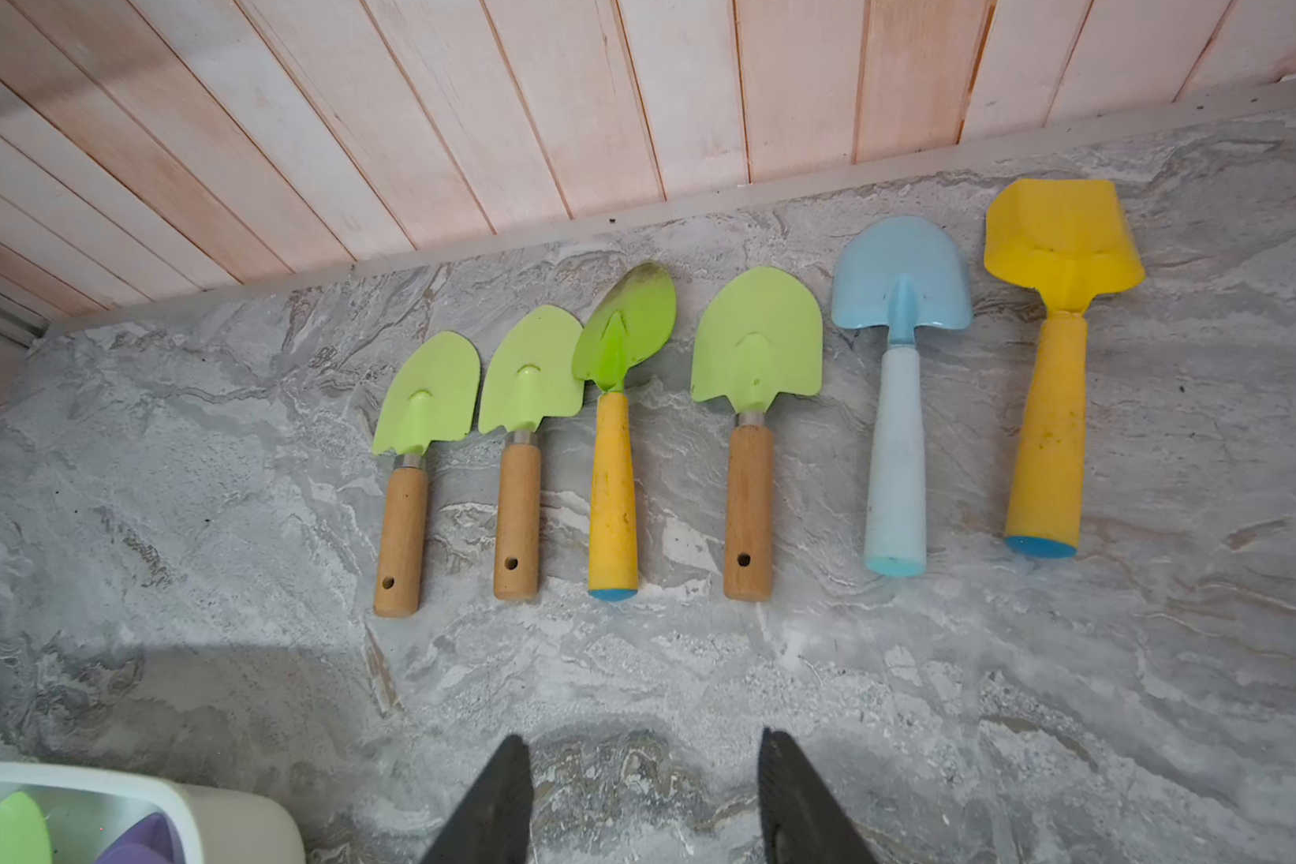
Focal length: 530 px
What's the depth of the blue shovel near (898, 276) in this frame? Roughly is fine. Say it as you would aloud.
Twenty-eight centimetres.
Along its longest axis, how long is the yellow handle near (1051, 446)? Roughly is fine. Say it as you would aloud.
Eleven centimetres.
